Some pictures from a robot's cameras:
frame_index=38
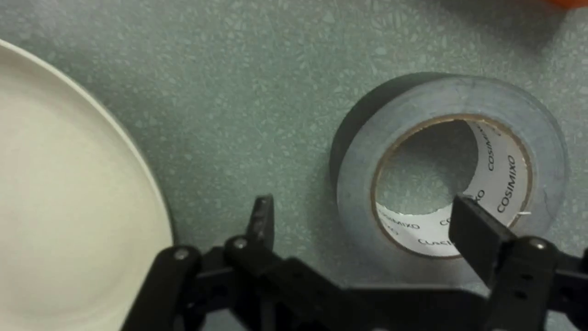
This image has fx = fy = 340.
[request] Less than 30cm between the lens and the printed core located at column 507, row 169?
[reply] Yes
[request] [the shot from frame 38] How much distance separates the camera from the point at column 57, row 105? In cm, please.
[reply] Somewhere near 21.2cm.
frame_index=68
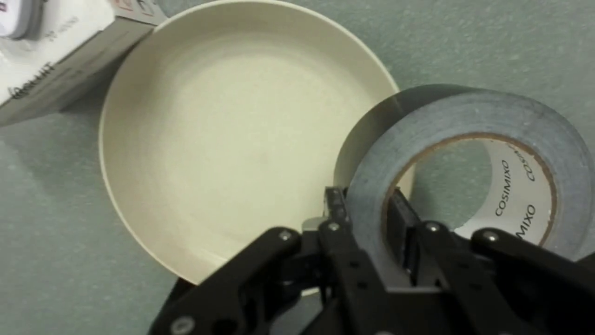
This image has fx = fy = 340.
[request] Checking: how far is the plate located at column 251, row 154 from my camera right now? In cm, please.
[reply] Looks like 30.5cm.
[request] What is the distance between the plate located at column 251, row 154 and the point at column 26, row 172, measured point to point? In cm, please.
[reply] Around 21.0cm.
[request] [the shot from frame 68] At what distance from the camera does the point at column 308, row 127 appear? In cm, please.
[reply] Around 29.6cm.
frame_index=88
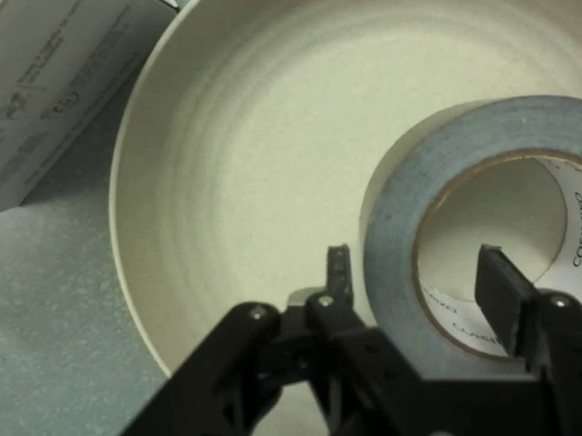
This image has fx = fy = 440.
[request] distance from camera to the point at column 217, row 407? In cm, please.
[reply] 8.7cm or so.
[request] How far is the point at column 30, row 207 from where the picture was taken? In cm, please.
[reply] Somewhere near 23.6cm.
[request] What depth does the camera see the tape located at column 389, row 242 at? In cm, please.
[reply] Depth: 15.4cm.
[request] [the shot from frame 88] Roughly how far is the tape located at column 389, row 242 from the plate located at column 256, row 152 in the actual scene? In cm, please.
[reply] It's about 8.8cm.
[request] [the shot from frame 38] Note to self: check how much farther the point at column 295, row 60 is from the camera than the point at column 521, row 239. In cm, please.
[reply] The point at column 295, row 60 sits 8.9cm further back.
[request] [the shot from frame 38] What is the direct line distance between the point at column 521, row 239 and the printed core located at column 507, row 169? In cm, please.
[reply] Roughly 8.4cm in a straight line.
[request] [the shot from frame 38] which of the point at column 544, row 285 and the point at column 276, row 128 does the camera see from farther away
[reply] That would be the point at column 276, row 128.
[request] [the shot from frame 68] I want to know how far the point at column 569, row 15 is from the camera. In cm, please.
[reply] The camera is 26.8cm from the point at column 569, row 15.
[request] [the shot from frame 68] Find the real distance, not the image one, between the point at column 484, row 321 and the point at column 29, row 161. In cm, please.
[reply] approx 37.4cm
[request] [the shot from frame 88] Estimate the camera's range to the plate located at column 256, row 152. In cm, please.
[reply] Depth: 21.4cm.
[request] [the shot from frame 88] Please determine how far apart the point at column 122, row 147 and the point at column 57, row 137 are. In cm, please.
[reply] Looks like 3.1cm.
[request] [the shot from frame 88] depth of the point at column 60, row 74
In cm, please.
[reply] I'd estimate 16.8cm.
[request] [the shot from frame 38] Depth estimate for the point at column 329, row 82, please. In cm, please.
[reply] The point at column 329, row 82 sits about 21.0cm away.
